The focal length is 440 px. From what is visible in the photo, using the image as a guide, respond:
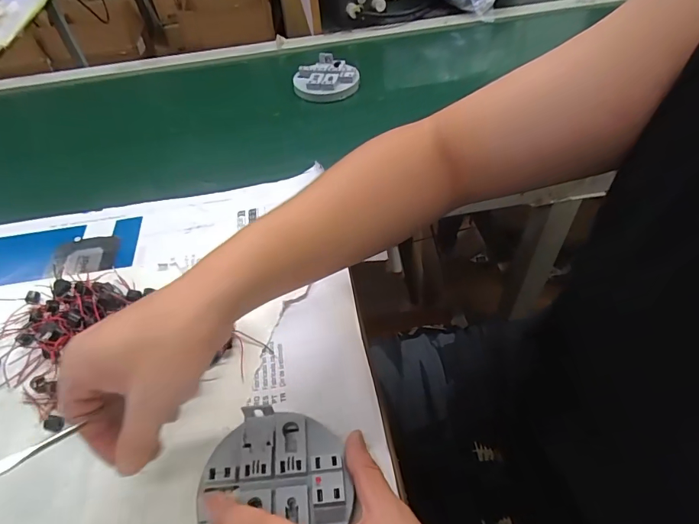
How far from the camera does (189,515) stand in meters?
0.293

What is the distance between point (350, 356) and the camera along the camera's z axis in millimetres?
367

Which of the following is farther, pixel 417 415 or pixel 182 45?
pixel 182 45

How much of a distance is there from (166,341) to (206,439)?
0.127 m

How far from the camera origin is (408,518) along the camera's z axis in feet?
0.857

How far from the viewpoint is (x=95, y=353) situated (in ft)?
0.772

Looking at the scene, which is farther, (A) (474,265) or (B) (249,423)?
(A) (474,265)

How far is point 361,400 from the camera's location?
0.343 m

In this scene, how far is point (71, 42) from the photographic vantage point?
133.3cm

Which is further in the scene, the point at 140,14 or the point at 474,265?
the point at 140,14

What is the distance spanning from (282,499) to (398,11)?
0.872 meters

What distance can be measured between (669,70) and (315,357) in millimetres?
301

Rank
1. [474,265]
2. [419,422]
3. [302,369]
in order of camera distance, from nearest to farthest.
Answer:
[302,369] < [419,422] < [474,265]

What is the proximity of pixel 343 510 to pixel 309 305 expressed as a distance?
6.74 inches

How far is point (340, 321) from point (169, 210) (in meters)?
0.253

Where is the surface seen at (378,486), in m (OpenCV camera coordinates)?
(0.018, 0.141, 0.276)

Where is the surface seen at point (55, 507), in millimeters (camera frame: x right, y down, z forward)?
(-207, 173, 296)

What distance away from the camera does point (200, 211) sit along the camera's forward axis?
0.495m

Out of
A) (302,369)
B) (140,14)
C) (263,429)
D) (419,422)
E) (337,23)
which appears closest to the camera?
(263,429)

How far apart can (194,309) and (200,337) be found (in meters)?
0.016

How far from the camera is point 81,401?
250 millimetres

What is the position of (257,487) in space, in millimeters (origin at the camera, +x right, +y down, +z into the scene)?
(-61, 149, 284)

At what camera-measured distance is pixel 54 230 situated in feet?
1.606
